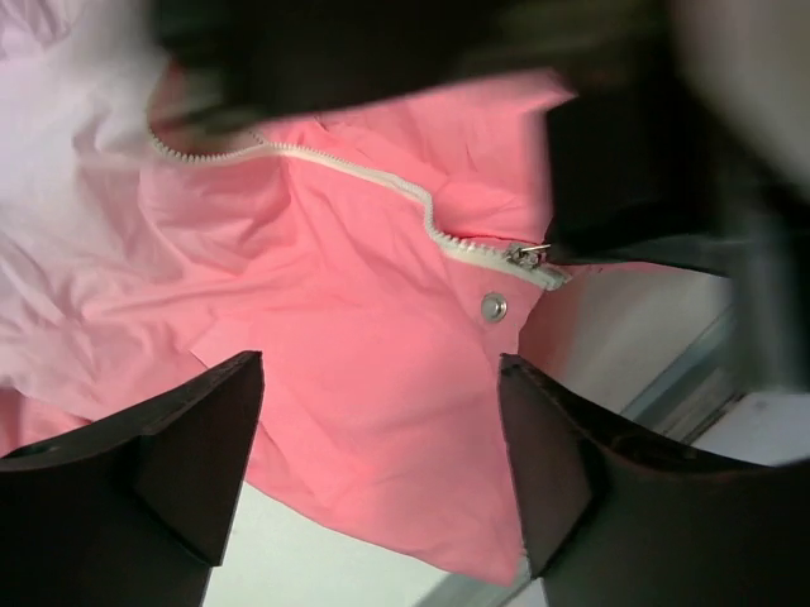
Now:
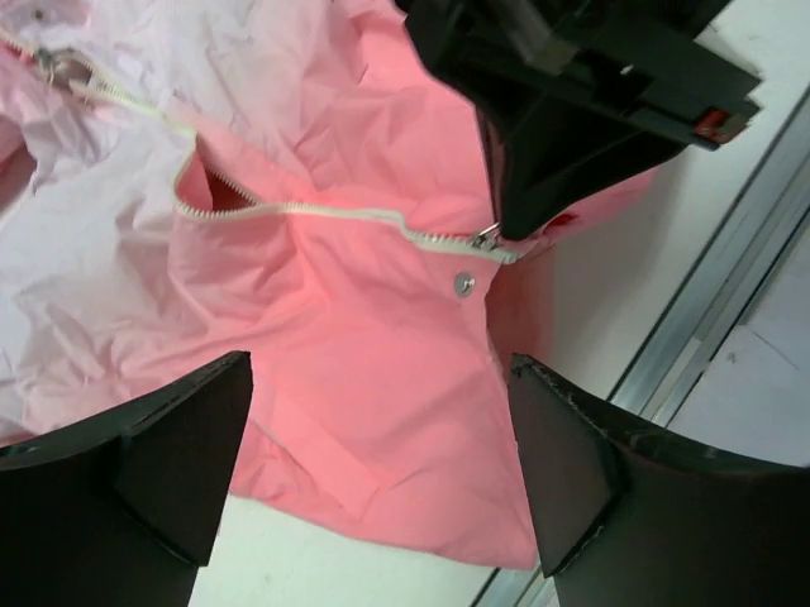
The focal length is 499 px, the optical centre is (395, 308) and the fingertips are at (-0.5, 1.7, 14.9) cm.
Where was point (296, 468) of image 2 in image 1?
[268, 443]
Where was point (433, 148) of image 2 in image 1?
[468, 110]
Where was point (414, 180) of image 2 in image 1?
[441, 142]
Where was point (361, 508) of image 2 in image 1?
[333, 498]
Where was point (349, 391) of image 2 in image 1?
[335, 374]
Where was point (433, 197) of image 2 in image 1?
[465, 179]
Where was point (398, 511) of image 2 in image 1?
[374, 508]
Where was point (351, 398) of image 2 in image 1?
[336, 382]
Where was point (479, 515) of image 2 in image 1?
[461, 529]
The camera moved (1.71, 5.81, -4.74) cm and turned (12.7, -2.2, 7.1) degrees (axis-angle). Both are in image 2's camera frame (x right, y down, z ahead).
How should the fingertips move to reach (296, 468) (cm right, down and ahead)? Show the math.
In image 1: (268, 443)
Lens distortion: small
Without the rotation = (268, 443) rotated by (-12.7, 2.2, -7.1) degrees = (304, 585)
Shift in y = 585 - 468 = 117 px
Pixels from centre = 585 - 308 = 277 px
Depth = (focal length · move down - pixels from centre · move ahead) / shift = (499 · 5.81 - 277 · (-4.74)) / 117 = (2899.19 - (-1312.98)) / 117 = 4212.17 / 117 = 36.0 cm
Right of the camera = (x - centre x) · depth / focal length = (296 - 395) · 36.0 / 499 = -7.1 cm
Down from the camera = (y - centre y) · depth / focal length = (468 - 308) · 36.0 / 499 = 11.5 cm
From the fingertips = (right, down, depth) - fingertips = (-7.1, 11.5, 36.0) - (-0.5, 1.7, 14.9) = (-6.6, 9.8, 21.1) cm
Would closing now pinch that exact spot? no
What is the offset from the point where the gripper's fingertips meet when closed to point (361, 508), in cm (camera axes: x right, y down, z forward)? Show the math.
In image 1: (333, 498)
Lens distortion: small
Without the rotation = (333, 498) rotated by (-12.7, 2.2, -7.1) degrees = (380, 644)
Shift in y = 644 - 508 = 136 px
Pixels from centre = 644 - 308 = 336 px
Depth = (focal length · move down - pixels from centre · move ahead) / shift = (499 · 5.81 - 336 · (-4.74)) / 136 = (2899.19 - (-1592.64)) / 136 = 4491.83 / 136 = 33.0 cm
Right of the camera ≈ -2.3 cm
Down from the camera ≈ 13.4 cm
From the fingertips = (right, down, depth) - fingertips = (-2.3, 13.4, 33.0) - (-0.5, 1.7, 14.9) = (-1.8, 11.7, 18.1) cm
Would closing now pinch that exact spot? no
